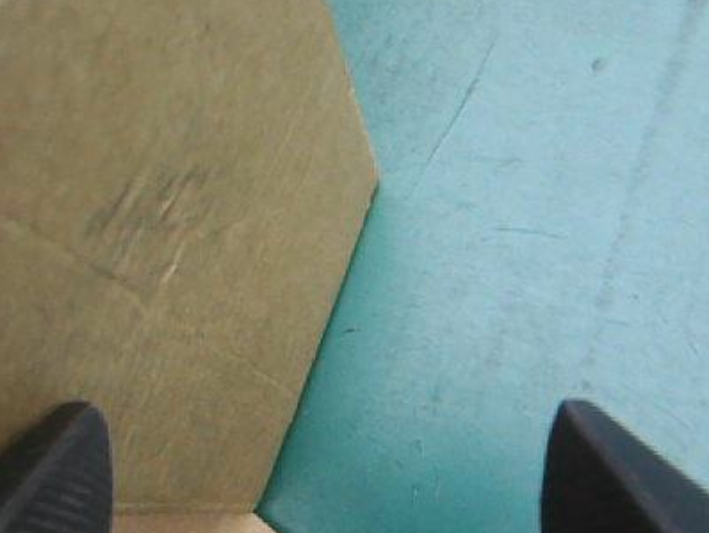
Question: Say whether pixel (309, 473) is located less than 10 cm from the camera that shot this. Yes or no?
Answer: No.

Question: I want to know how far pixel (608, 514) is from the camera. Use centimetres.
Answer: About 10.0 cm.

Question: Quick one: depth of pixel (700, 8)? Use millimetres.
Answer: About 266 mm.

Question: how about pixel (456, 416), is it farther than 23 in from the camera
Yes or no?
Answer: No.

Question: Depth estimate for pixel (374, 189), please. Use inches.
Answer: About 10.2 in.

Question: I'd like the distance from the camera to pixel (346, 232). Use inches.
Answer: About 9.4 in.

